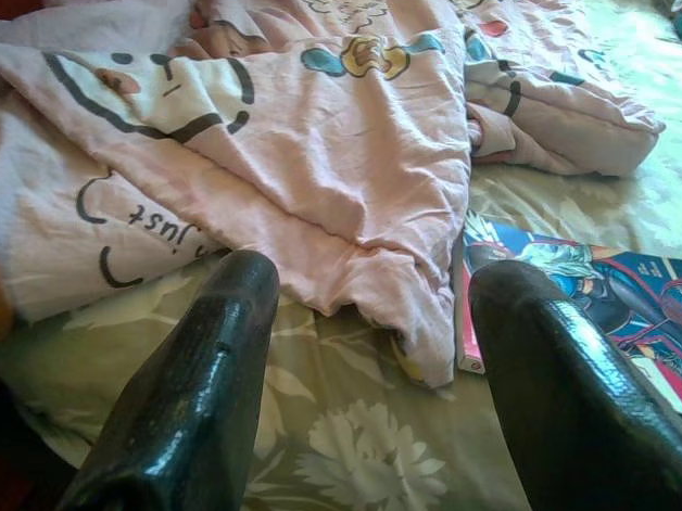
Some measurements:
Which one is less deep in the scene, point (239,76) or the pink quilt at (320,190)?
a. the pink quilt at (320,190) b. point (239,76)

a. the pink quilt at (320,190)

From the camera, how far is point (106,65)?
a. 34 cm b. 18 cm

a. 34 cm

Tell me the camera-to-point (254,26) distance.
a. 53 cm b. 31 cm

a. 53 cm

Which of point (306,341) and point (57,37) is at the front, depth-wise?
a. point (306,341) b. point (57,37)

a. point (306,341)

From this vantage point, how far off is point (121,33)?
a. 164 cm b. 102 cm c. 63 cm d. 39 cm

d. 39 cm

